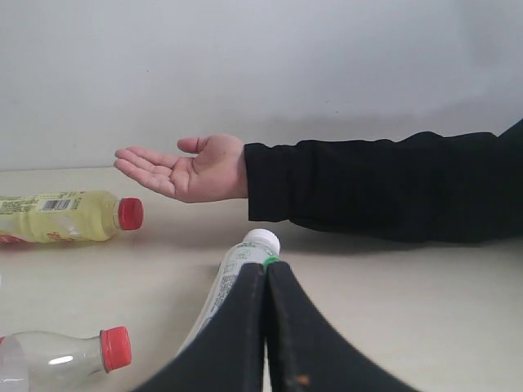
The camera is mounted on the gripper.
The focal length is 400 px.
Which side of the yellow bottle at column 57, row 216 do I put my fingers on to slide it farther from the gripper, left or right, in the camera view? right
In a mirror-image copy of this picture, where would the milky-white bottle at column 233, row 261 be relative to the yellow bottle at column 57, row 216: left or right? left
